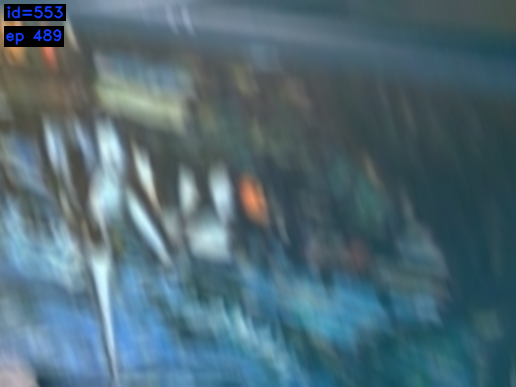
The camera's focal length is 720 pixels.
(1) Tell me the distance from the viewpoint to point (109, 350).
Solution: roughly 2.8 in
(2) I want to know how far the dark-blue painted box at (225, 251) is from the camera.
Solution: roughly 2.3 in
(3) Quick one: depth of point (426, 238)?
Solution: roughly 2.0 in
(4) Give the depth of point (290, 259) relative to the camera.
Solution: roughly 2.2 in
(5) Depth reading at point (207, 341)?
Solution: roughly 2.6 in
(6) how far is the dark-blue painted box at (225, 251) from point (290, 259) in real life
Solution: roughly 0.2 in
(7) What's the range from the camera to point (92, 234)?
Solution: roughly 2.5 in
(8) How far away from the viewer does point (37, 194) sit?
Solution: roughly 2.6 in
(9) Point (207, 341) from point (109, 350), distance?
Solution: roughly 0.5 in
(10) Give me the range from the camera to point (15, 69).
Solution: roughly 2.3 in
